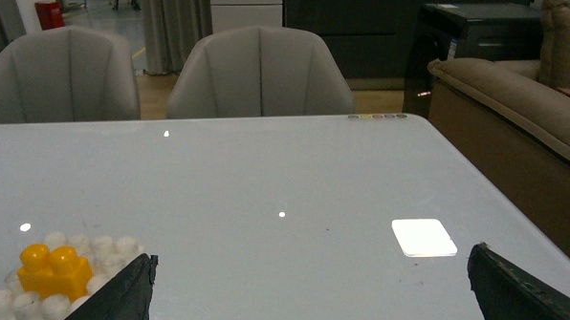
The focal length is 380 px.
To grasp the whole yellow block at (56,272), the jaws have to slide left.
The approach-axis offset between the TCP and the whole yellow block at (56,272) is 21 cm.
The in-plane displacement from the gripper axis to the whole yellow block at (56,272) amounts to 22 cm left and 21 cm down.
